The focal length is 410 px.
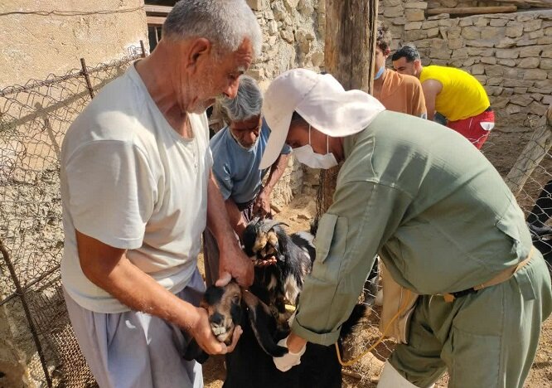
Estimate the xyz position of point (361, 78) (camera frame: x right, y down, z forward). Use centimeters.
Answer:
(52, -70, 247)

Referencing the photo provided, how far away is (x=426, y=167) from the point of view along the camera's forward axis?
4.94 ft

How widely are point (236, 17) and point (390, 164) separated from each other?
29.2 inches

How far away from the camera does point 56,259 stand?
2.75 metres

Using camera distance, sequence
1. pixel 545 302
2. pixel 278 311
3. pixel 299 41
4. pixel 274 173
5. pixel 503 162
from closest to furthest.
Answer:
pixel 545 302 < pixel 278 311 < pixel 274 173 < pixel 299 41 < pixel 503 162

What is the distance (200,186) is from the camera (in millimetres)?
1771

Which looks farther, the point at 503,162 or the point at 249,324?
the point at 503,162

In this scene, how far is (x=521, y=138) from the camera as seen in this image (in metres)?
8.36

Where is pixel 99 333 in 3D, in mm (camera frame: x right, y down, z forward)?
(-694, 551, 1621)

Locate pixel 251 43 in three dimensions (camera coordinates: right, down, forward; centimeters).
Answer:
(-9, -54, 147)

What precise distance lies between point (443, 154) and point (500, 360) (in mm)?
913

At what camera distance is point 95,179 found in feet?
4.17

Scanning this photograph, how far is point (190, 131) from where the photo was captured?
1.69 m

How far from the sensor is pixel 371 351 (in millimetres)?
3389

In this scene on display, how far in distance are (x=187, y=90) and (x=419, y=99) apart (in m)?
3.02

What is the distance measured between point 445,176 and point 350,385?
7.15 feet

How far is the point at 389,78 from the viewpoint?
388cm

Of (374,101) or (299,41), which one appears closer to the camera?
(374,101)

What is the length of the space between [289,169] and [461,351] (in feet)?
14.9

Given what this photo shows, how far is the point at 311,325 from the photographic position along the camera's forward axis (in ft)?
5.61

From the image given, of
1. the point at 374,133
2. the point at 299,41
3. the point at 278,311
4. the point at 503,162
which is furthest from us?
the point at 503,162

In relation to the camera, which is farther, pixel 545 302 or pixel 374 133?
pixel 545 302

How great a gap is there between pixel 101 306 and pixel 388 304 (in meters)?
1.39
